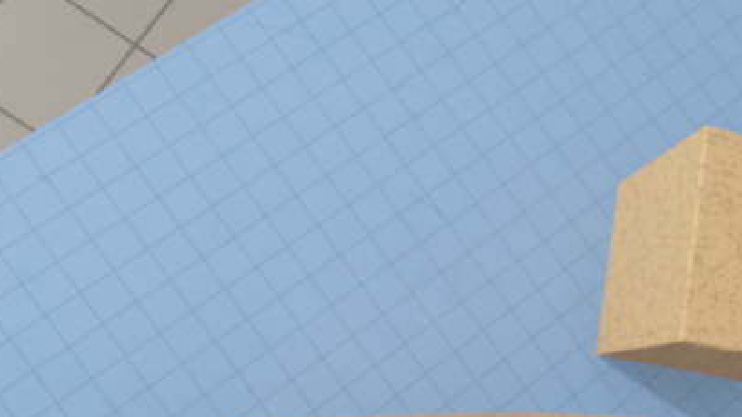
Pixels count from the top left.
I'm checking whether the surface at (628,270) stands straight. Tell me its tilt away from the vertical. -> About 0 degrees
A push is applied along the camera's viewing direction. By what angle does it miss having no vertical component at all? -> About 76 degrees
